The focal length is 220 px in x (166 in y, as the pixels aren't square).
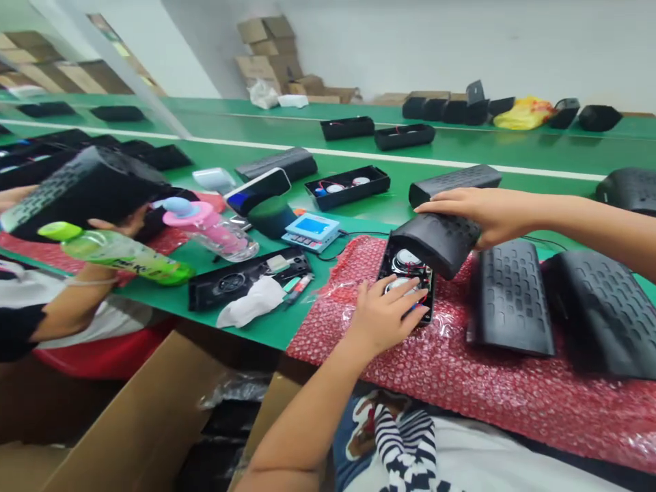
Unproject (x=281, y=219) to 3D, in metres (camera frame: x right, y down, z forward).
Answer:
(-0.094, -0.078, 0.520)

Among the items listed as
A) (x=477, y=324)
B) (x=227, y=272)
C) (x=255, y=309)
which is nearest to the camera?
(x=477, y=324)

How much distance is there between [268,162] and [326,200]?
25.4 centimetres

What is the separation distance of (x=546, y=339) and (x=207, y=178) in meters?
0.721

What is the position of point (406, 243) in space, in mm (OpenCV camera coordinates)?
(81, -3, 211)

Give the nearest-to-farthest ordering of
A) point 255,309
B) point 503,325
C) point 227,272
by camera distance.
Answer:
point 503,325, point 255,309, point 227,272

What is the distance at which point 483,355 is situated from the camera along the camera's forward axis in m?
0.275

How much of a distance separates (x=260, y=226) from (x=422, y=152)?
31.77 inches

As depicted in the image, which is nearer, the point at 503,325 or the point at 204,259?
the point at 503,325

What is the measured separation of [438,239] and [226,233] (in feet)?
1.331

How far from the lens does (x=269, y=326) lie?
0.420 meters

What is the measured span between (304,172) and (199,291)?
1.781 feet

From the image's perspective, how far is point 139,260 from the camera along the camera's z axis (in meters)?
0.477

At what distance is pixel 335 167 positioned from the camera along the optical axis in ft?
2.527

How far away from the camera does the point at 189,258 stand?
0.586 metres

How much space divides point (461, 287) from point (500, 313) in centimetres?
13.3

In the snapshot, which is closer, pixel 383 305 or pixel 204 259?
pixel 383 305

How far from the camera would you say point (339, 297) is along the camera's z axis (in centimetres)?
41.3

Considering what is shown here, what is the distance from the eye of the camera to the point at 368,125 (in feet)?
3.135

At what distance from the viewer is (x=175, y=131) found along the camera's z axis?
4.063 ft

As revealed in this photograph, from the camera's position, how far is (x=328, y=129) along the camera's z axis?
1006 millimetres

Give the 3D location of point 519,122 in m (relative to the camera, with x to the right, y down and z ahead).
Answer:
(0.803, -0.703, 0.749)

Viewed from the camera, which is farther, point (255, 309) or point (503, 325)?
point (255, 309)
